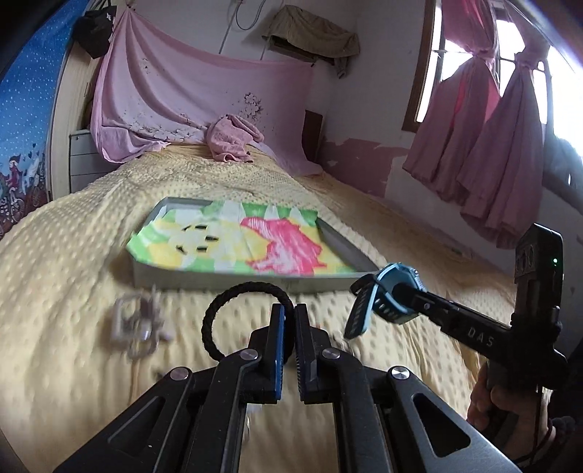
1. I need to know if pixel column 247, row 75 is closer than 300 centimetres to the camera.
yes
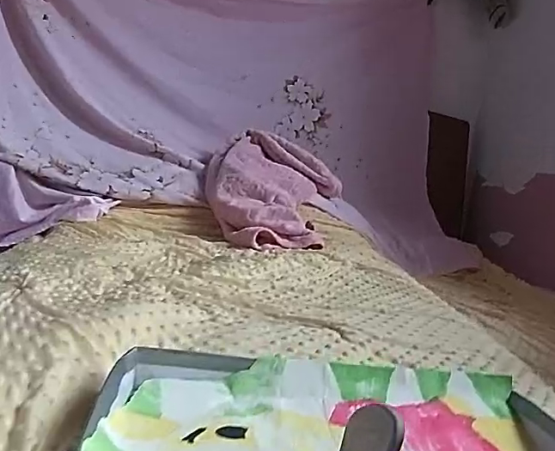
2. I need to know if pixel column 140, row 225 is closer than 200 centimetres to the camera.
yes
